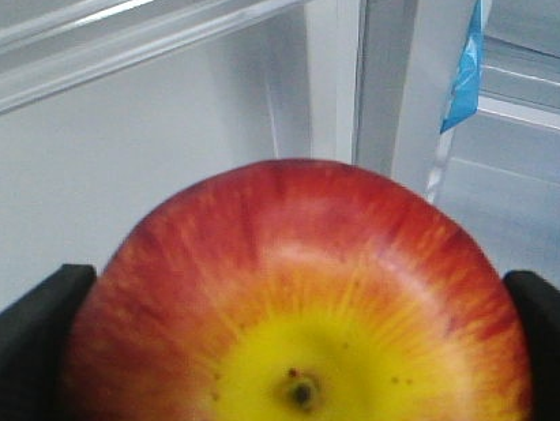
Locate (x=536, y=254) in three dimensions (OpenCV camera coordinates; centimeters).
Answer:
(40.8, 6.8, 107.8)

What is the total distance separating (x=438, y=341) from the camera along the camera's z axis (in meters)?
0.090

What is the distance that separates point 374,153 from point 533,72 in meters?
0.666

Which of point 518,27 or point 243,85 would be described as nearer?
point 243,85

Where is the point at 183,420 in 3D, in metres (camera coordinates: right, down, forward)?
(-0.010, 0.022, 0.075)

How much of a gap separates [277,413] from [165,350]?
0.017 meters

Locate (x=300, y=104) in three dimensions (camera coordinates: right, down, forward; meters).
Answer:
(0.009, -0.047, 0.296)

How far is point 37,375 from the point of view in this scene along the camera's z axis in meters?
0.096

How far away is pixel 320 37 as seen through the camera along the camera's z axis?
0.877ft

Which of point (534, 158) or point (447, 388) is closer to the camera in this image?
point (447, 388)

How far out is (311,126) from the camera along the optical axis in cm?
30.6

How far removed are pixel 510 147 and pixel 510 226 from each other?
138 mm

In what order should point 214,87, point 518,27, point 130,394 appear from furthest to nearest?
point 518,27 > point 214,87 > point 130,394

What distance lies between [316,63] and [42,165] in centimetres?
12.0

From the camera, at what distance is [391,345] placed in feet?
0.304

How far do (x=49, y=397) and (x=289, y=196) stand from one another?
44 mm

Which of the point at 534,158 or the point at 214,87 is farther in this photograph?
the point at 534,158

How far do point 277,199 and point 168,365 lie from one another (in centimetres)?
2.8

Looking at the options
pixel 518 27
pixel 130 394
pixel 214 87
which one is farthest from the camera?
pixel 518 27

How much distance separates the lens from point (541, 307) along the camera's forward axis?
3.93 inches

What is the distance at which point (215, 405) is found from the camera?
9.1cm

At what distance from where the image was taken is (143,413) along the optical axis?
0.249ft

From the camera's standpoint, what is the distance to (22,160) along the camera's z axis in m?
0.275
